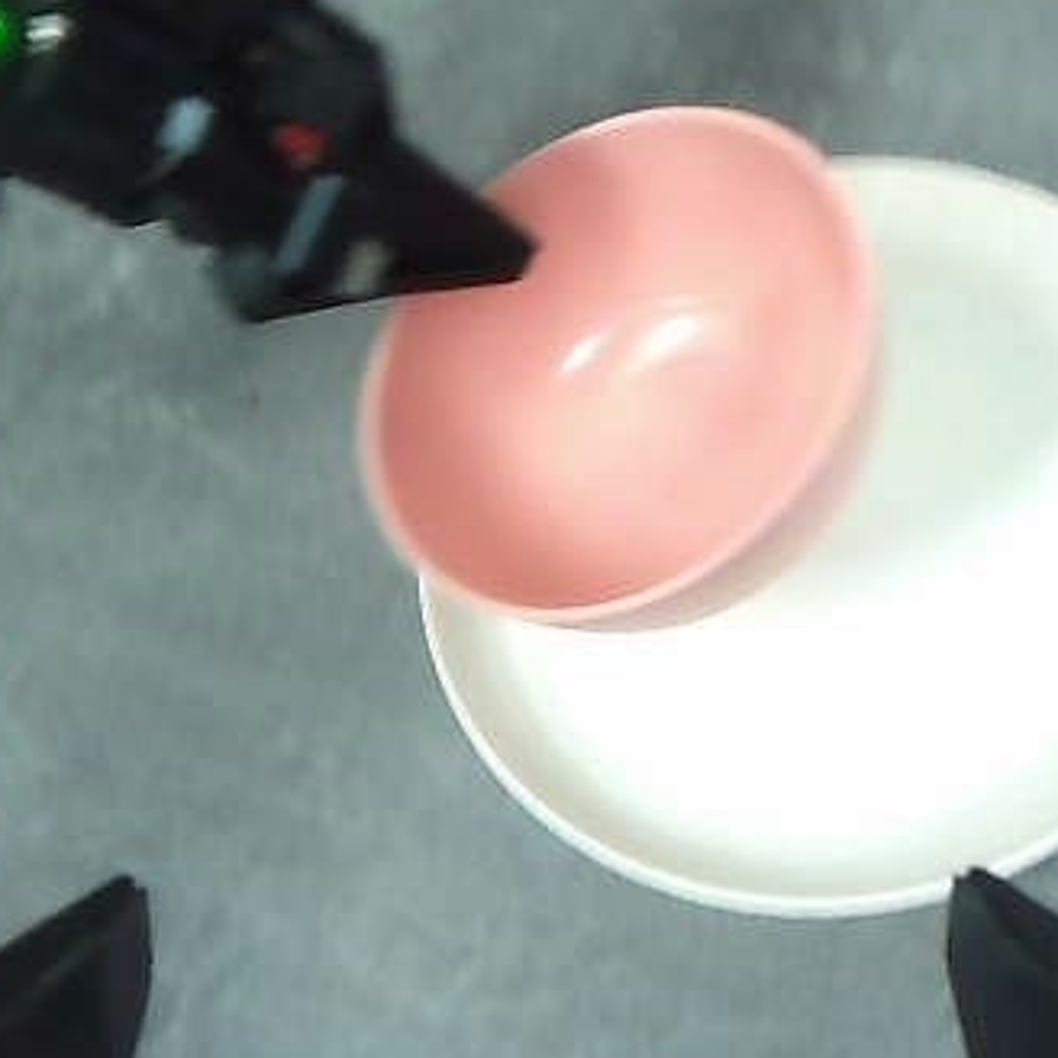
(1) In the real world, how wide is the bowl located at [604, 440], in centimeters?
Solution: Roughly 11.9cm.
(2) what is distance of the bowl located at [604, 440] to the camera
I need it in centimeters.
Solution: Roughly 36.6cm.
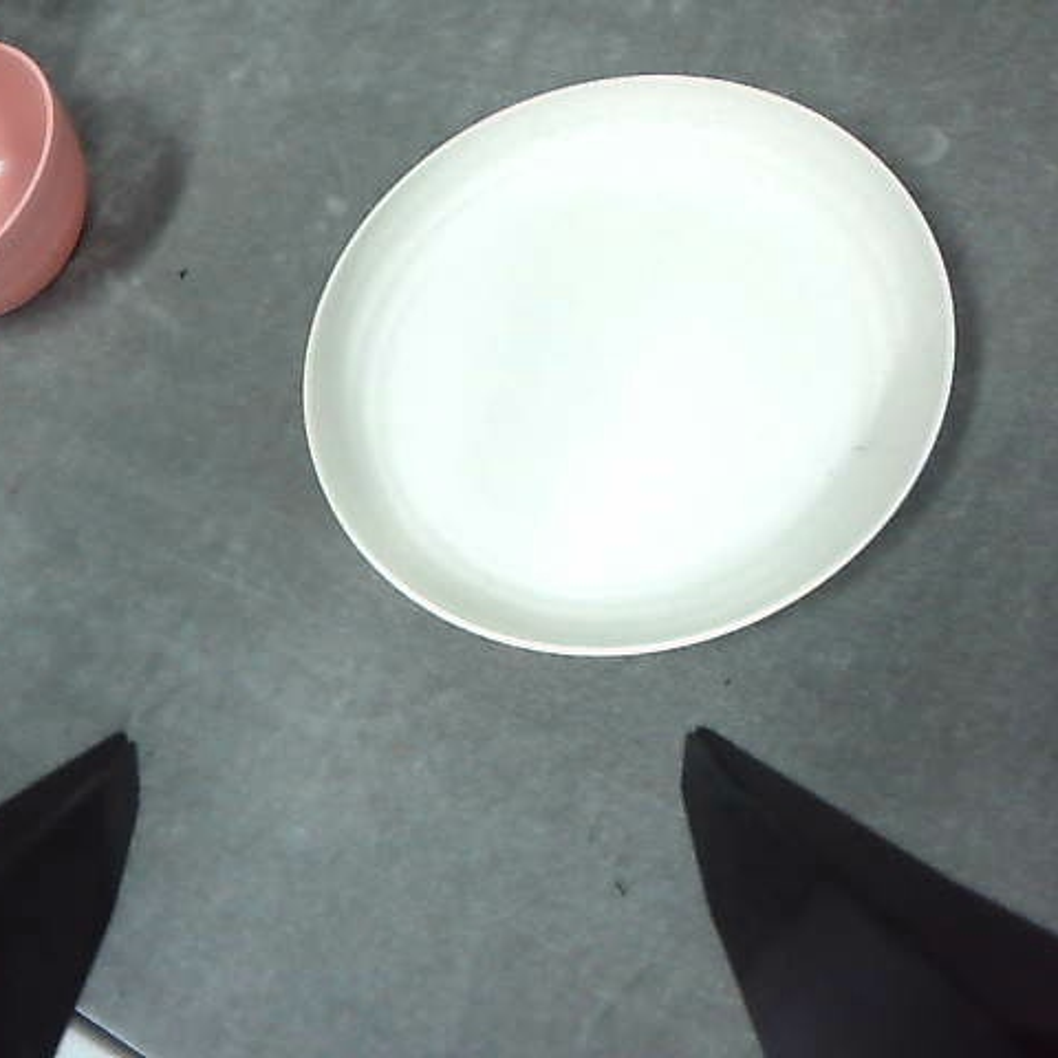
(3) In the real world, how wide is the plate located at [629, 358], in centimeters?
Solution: Roughly 20.2cm.
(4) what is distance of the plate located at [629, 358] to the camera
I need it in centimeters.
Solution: Roughly 33.8cm.
